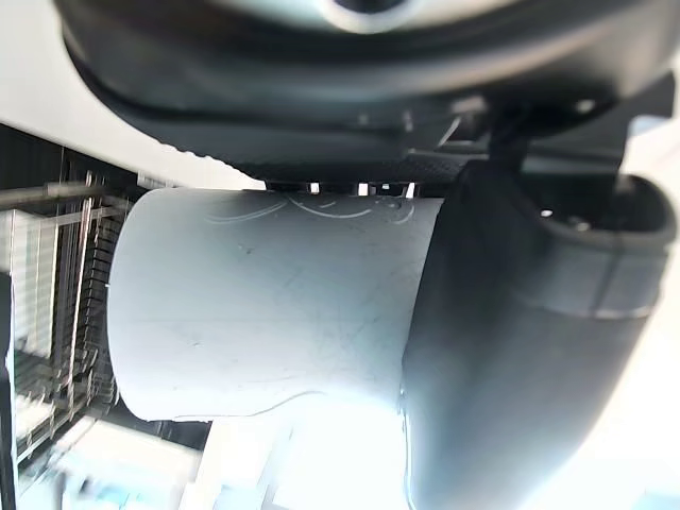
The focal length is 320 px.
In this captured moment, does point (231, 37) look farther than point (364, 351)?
No

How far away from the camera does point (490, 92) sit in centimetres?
4.4

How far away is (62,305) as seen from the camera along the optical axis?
0.610 meters

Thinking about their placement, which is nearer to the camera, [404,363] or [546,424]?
[546,424]

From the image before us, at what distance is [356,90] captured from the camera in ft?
0.148

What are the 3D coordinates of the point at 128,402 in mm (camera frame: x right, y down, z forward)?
(-62, 36, 87)

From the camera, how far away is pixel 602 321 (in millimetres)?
43

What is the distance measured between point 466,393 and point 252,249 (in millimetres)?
59

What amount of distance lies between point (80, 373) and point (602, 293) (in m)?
0.893

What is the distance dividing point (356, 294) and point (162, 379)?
55 millimetres

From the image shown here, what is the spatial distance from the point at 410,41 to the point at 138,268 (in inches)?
3.14

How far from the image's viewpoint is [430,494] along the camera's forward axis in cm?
6.8

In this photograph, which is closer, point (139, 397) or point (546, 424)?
point (546, 424)

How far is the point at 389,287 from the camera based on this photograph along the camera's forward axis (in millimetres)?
78

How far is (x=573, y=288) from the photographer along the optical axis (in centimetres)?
4.1

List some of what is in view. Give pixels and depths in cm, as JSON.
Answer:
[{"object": "cup", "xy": [266, 309], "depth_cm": 7.8}]

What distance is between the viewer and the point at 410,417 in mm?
73

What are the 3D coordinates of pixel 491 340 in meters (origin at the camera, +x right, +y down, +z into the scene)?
(0.021, 0.011, 0.049)
